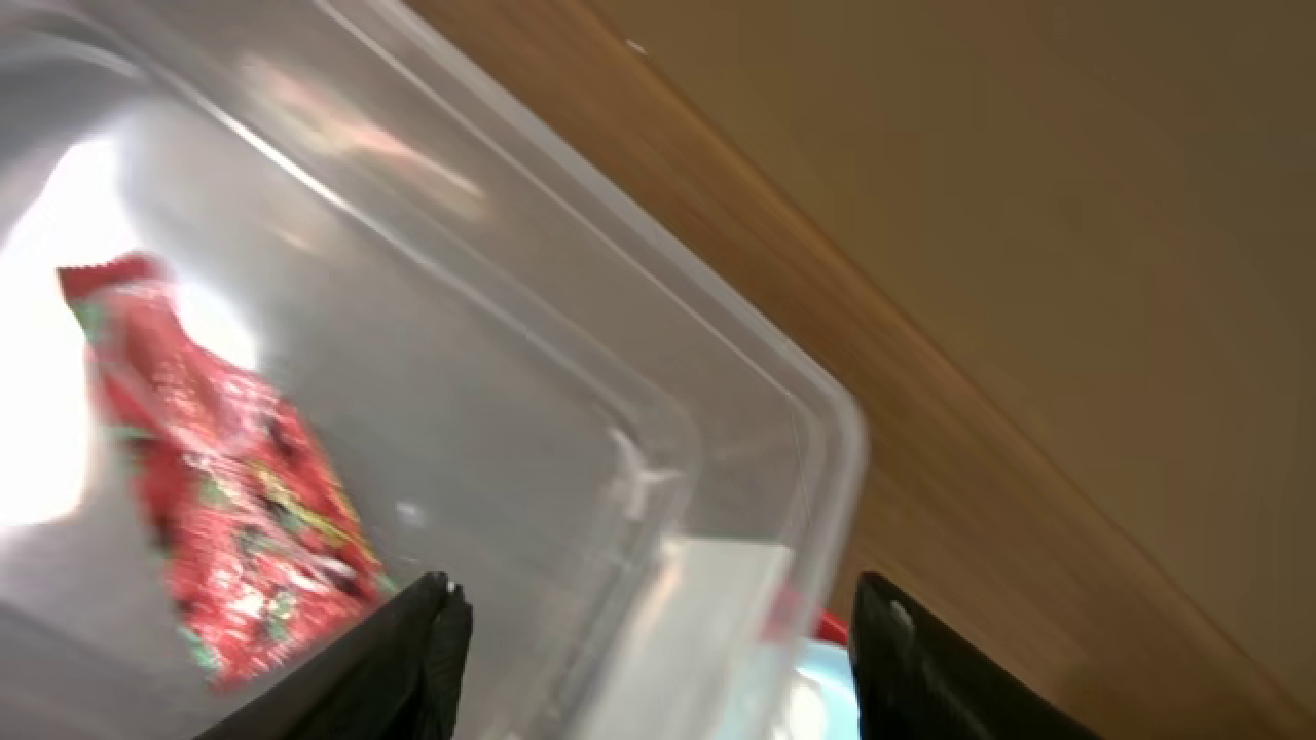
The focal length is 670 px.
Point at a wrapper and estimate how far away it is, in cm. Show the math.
Position in the image: (216, 494)
Opposite edges: (127, 255), (305, 648)
Size in pixels = √((305 − 127)² + (648 − 255)²) = 431 px
True size ≈ 14.2 cm
Distance = focal length × true size / size in pixels = 670 × 14.2 / 431 = 22.1 cm
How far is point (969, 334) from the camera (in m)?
0.370
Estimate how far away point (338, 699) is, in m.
0.061
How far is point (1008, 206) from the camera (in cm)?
34.3
